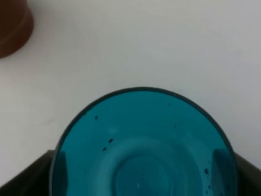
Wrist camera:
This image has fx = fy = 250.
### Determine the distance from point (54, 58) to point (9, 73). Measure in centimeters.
3.9

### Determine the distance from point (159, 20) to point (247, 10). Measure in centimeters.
8.7

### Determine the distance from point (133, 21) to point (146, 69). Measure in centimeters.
5.1

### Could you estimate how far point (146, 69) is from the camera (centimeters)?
22.0

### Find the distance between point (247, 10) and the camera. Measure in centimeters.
24.3

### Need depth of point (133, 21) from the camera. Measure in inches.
9.3

